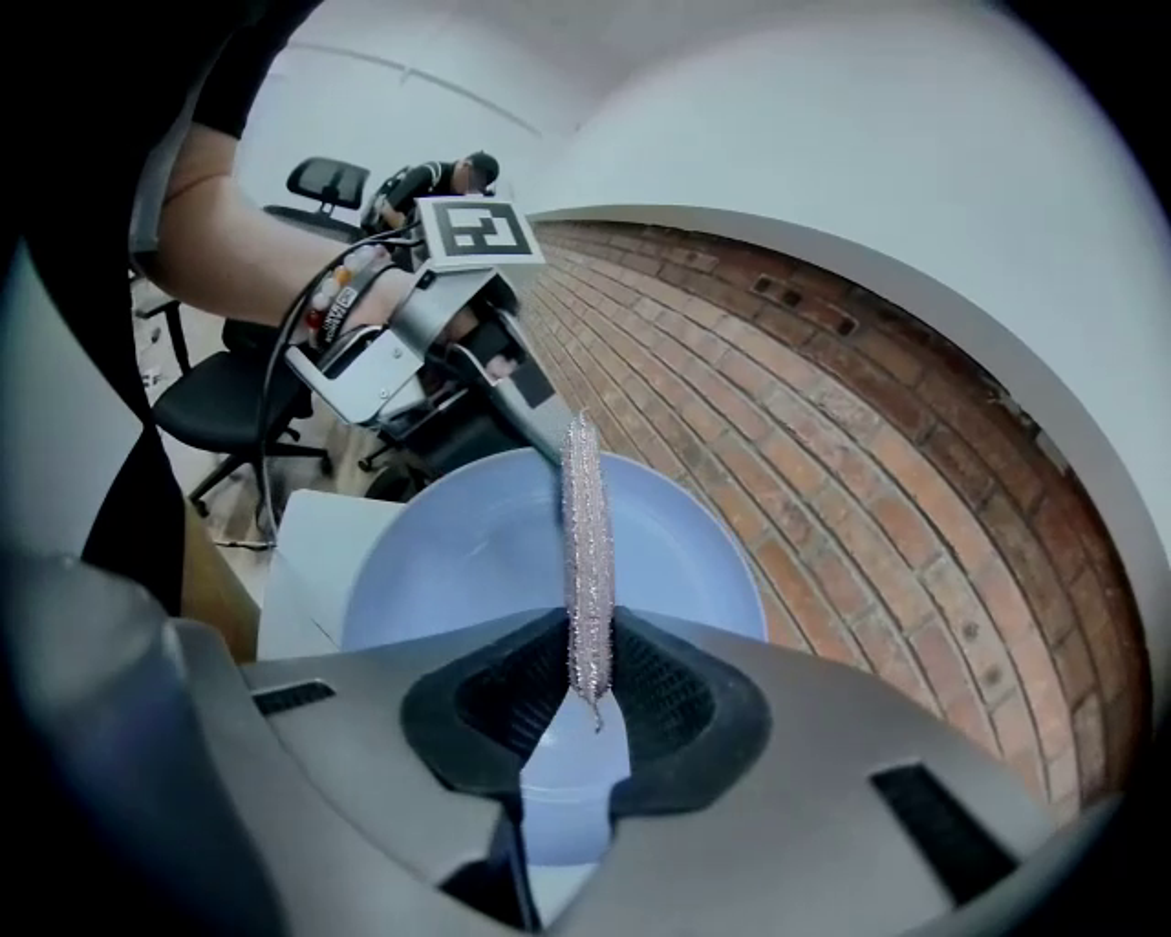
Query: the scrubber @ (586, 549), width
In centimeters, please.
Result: approximately 2 cm
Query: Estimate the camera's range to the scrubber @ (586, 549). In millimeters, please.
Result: approximately 110 mm
